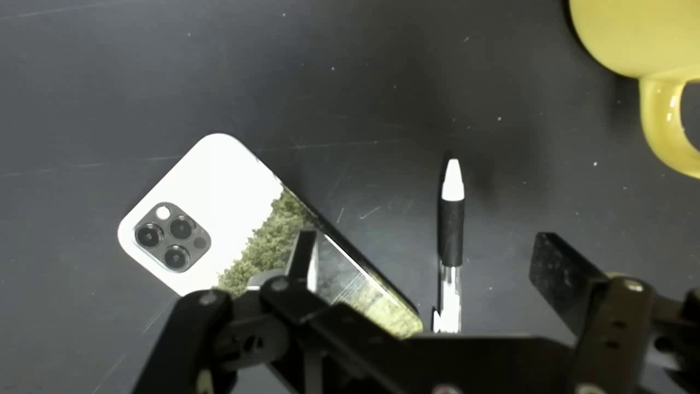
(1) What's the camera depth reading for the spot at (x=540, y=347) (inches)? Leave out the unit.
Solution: 4
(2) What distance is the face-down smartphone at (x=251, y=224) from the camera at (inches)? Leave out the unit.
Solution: 7
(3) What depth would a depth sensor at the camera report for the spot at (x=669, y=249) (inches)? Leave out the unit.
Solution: 9
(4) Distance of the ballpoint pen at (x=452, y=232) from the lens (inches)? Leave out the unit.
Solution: 8
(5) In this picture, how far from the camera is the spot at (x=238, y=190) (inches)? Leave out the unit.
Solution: 7
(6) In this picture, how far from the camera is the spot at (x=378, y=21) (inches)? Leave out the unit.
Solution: 7
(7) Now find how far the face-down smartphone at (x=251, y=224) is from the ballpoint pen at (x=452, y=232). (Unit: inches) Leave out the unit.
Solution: 4
